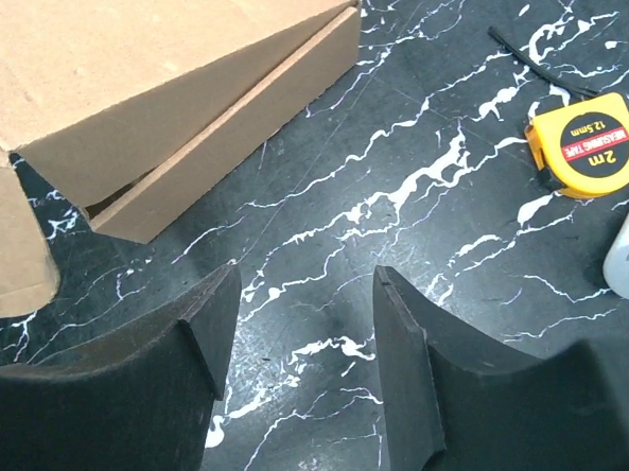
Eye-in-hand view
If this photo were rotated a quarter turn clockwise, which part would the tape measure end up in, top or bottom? bottom
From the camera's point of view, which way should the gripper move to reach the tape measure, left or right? right
